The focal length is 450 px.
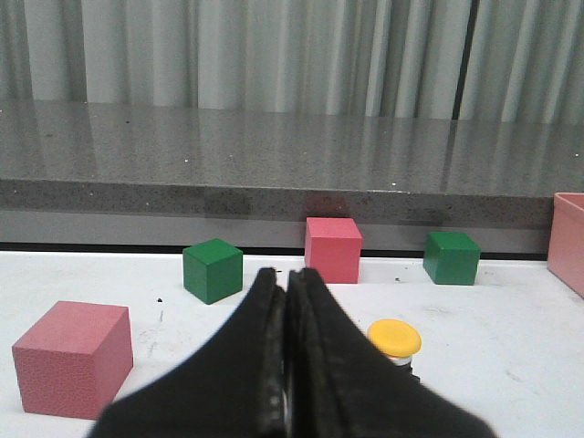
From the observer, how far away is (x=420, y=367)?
403 mm

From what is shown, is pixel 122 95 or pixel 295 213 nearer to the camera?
pixel 295 213

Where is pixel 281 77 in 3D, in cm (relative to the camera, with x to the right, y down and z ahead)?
(-2.7, -29.5, 108.9)

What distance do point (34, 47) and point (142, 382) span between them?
38.00 inches

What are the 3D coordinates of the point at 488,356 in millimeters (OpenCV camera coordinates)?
(183, 148, 422)

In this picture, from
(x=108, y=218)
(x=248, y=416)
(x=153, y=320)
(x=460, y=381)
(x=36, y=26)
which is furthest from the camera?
(x=36, y=26)

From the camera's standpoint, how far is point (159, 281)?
20.37 inches

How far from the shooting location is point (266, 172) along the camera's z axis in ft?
2.04

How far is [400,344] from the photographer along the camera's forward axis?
314 millimetres

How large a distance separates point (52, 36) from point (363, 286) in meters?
0.95

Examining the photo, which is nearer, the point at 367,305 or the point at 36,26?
the point at 367,305

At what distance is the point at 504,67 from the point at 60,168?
3.451 feet

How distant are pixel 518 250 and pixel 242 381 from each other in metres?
0.63

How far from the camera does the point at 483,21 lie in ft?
3.59

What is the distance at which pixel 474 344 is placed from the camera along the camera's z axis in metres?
0.44

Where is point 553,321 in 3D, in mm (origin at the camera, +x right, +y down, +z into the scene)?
(278, 131, 481)

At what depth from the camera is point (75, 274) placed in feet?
1.72

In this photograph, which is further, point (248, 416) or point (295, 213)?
point (295, 213)

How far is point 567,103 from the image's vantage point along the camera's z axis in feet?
3.97

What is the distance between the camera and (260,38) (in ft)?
3.60

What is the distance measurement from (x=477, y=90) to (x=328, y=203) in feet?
2.56

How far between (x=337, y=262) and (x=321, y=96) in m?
0.70

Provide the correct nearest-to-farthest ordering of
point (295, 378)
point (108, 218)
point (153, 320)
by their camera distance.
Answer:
point (295, 378) < point (153, 320) < point (108, 218)
